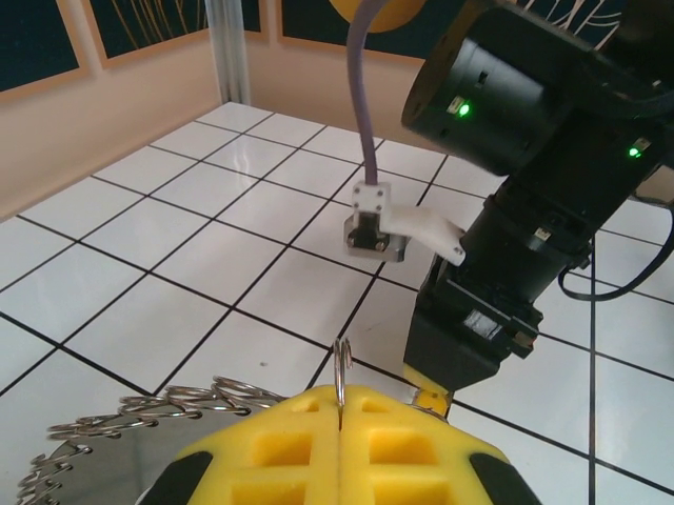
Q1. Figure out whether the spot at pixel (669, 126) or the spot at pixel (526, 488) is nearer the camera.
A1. the spot at pixel (526, 488)

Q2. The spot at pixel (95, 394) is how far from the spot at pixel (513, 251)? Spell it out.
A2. thirty-one centimetres

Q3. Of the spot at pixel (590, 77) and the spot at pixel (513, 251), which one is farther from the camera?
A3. the spot at pixel (513, 251)

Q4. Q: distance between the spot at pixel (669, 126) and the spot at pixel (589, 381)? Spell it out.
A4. twenty-two centimetres

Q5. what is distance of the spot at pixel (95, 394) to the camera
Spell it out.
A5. thirty-one centimetres

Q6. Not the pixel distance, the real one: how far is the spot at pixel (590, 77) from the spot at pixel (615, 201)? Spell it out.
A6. seven centimetres

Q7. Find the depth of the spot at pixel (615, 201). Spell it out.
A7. twenty-one centimetres

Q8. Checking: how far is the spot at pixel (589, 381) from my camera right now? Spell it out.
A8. thirty-three centimetres

